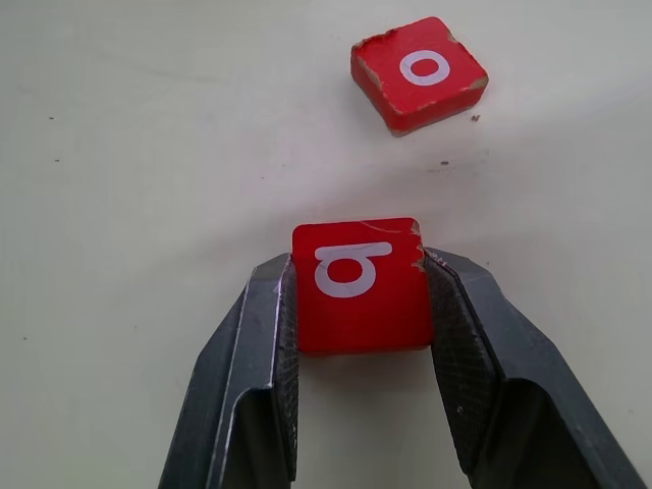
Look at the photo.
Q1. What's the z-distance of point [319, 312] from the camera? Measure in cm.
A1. 9.4 centimetres

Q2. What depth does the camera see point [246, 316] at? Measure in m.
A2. 0.071 metres

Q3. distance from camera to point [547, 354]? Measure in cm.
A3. 6.1 centimetres

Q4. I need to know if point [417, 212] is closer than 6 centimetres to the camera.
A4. no

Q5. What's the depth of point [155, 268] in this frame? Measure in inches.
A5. 4.6 inches

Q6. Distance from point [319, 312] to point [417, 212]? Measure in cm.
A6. 4.6 centimetres

